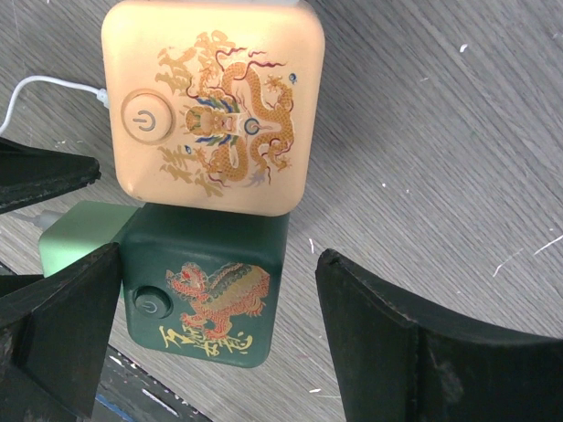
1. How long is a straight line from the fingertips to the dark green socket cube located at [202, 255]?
My estimate: 0.9 in.
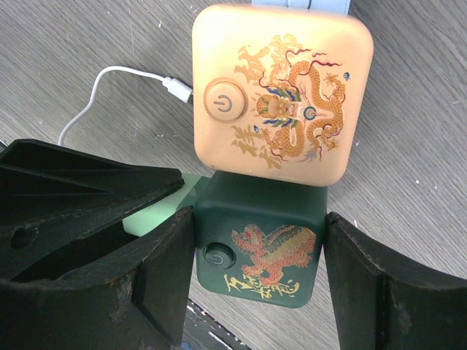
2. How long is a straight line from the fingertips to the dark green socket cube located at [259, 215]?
My estimate: 0.9 in.
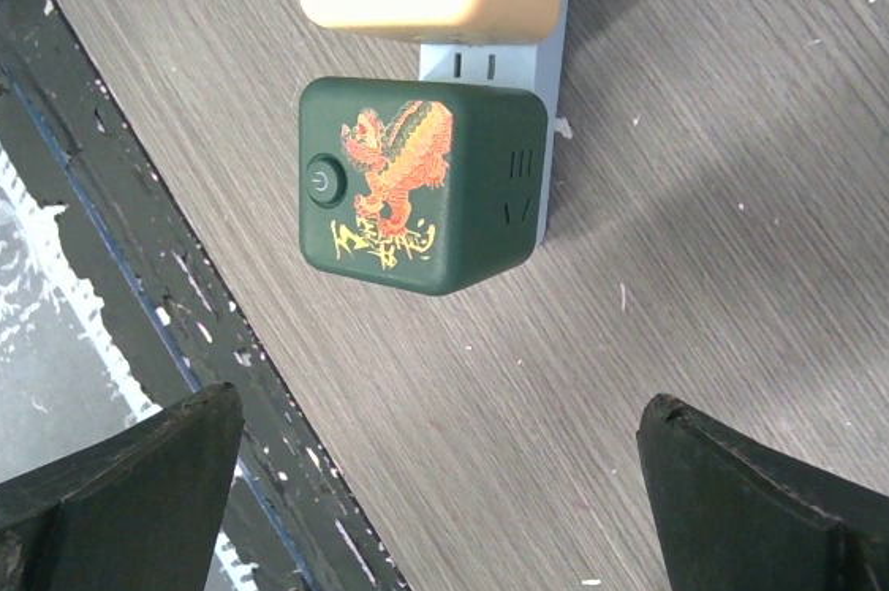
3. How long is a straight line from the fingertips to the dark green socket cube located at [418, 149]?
My estimate: 2.7 in.
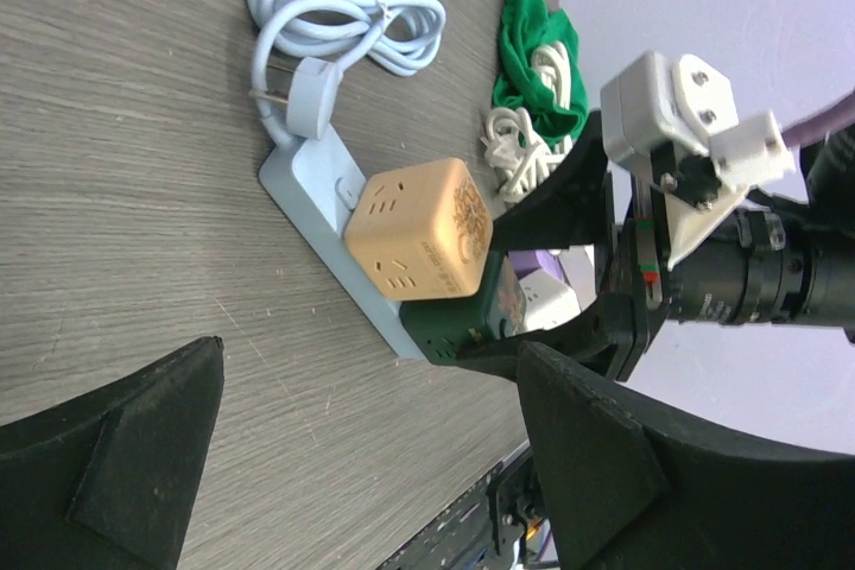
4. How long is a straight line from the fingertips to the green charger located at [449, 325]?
My estimate: 6.0 in.
